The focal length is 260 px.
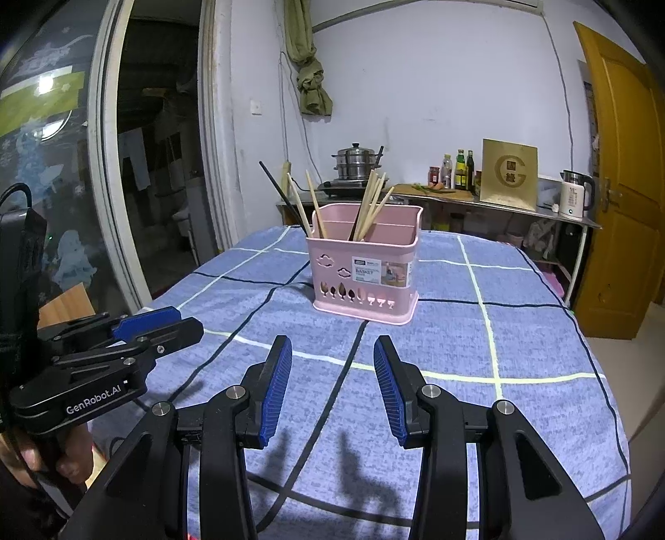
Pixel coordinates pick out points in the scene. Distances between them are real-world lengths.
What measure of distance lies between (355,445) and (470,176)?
1.59m

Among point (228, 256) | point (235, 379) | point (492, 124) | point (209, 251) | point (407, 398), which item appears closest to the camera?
point (407, 398)

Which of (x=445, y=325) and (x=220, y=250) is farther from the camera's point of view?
(x=220, y=250)

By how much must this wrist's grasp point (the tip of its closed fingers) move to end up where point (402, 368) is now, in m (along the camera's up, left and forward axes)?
(0.004, -0.025, -0.042)

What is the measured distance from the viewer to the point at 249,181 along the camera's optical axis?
4.080 feet

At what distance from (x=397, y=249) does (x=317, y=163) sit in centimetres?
167.6

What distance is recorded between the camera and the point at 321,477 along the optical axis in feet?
0.52

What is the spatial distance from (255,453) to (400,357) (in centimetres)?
18.2

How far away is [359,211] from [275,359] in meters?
0.26

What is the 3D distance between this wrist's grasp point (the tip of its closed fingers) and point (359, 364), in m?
0.15

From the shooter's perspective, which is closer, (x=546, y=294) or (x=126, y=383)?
(x=126, y=383)

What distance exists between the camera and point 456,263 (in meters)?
0.47

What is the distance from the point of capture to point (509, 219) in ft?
4.14

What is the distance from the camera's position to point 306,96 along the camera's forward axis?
4.712 feet

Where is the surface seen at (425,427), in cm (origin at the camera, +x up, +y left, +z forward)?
(-4.3, -2.8, 6.2)

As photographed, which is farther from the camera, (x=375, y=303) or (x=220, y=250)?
(x=220, y=250)

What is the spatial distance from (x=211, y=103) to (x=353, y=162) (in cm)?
86.3

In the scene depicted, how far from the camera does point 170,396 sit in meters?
0.23

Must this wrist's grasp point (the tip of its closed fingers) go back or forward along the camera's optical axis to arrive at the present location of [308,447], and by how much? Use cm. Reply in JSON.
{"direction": "forward", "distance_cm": 5.4}

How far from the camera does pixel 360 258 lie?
1.028 feet

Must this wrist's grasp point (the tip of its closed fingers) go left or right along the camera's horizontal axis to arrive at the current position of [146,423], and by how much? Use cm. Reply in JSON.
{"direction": "left", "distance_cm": 5.8}

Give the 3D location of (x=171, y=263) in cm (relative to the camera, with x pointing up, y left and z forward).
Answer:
(17.9, 187.5, 258.0)

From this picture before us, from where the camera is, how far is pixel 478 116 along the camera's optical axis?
1.14m

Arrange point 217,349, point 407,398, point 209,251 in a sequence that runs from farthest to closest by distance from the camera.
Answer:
1. point 209,251
2. point 217,349
3. point 407,398

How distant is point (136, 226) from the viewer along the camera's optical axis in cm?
254.3

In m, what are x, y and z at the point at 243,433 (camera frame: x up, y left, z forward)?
(-0.045, 0.025, 0.061)

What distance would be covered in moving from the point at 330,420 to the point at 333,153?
5.900 ft
